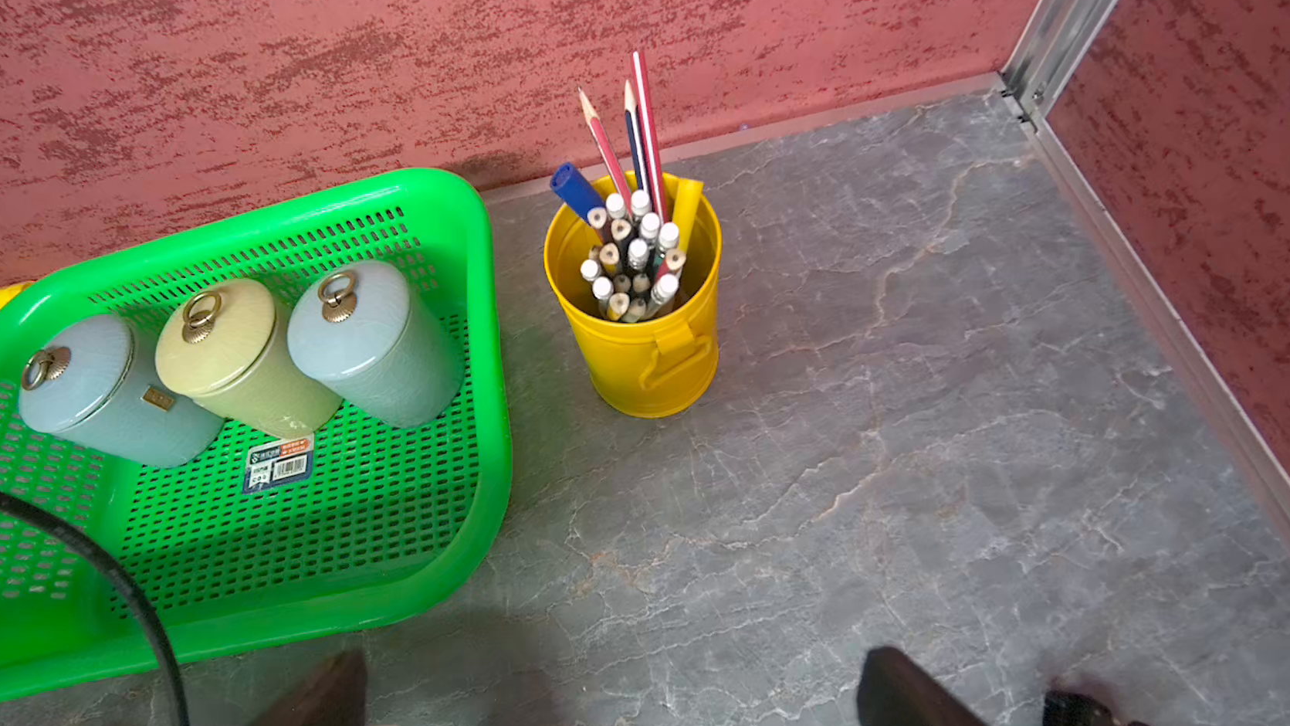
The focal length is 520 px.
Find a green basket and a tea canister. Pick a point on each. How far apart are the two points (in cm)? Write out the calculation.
Green basket: pixel (342, 552), depth ≈ 35.0 cm
Tea canister: pixel (367, 340), depth ≈ 30.4 cm
Gap across the image ≈ 13.5 cm
Depth gap = 35.0 − 30.4 = 4.6 cm
Total distance = √(gap across the image² + depth gap²) = √(13.5² + 4.6²) = 14.3 cm
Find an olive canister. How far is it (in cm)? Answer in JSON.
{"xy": [223, 359], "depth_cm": 31.8}
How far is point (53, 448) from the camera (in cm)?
37.5
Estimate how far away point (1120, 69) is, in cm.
37.9
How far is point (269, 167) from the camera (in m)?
0.453
